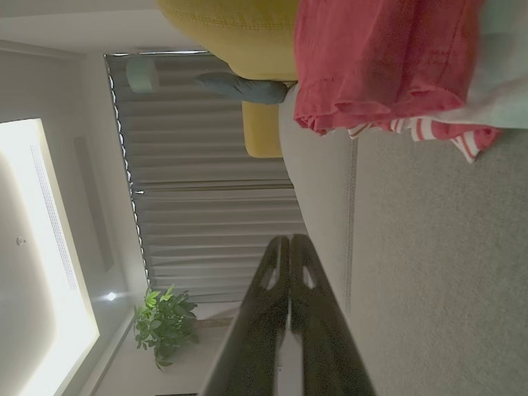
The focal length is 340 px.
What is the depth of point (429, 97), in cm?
15.3
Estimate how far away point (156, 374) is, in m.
3.26
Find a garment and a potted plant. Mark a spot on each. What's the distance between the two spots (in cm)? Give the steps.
Garment: pixel (390, 34), depth ≈ 14.5 cm
Potted plant: pixel (164, 324), depth ≈ 348.2 cm
Difference across the image ≈ 175.7 cm
Depth difference = 348.2 - 14.5 = 333.7 cm
Distance = √(difference across the image² + depth difference²) = √(175.7² + 333.7²) = 377.1 cm
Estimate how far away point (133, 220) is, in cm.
396.2
